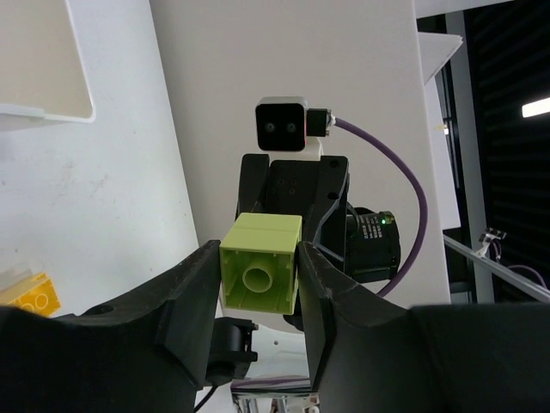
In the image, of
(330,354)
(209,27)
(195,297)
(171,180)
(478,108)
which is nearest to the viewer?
(330,354)

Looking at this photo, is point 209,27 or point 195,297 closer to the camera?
point 195,297

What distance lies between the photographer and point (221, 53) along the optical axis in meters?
0.729

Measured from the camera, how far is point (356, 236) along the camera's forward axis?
1.002ft

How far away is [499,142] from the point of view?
11.798ft

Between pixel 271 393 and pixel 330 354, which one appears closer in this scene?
pixel 330 354

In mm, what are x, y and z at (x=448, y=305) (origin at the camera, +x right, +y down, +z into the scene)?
(18, 10, 34)

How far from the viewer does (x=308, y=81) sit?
0.717 metres

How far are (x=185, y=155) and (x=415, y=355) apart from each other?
77.7 centimetres

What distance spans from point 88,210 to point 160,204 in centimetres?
19.3

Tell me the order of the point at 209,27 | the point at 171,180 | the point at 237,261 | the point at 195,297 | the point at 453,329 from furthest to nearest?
1. the point at 209,27
2. the point at 171,180
3. the point at 237,261
4. the point at 195,297
5. the point at 453,329

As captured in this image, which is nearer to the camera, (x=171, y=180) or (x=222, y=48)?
(x=171, y=180)

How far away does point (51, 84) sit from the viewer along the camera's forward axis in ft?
0.981

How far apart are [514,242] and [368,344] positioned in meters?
4.524

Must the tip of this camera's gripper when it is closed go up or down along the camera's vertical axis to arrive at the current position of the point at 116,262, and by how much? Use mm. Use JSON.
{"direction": "down", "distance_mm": 53}

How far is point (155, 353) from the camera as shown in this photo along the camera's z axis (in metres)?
0.066

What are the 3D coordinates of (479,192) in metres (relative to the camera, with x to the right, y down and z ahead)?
(2.344, -0.220, 3.846)

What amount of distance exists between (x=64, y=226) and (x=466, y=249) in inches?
65.88

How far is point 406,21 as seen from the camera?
2.238ft

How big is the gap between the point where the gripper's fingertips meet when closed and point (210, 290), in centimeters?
3.6

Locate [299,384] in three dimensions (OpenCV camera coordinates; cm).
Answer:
(5.5, 41.7, 80.7)

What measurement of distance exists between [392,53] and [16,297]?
28.96 inches

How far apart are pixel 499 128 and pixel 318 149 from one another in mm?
4104

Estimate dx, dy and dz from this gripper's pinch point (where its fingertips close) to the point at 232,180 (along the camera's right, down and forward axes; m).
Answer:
(-0.095, -0.087, 0.615)

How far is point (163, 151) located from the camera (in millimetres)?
646

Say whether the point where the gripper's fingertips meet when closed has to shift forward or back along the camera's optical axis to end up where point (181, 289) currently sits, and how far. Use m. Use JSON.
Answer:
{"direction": "back", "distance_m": 0.061}

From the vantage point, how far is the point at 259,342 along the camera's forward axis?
483 mm
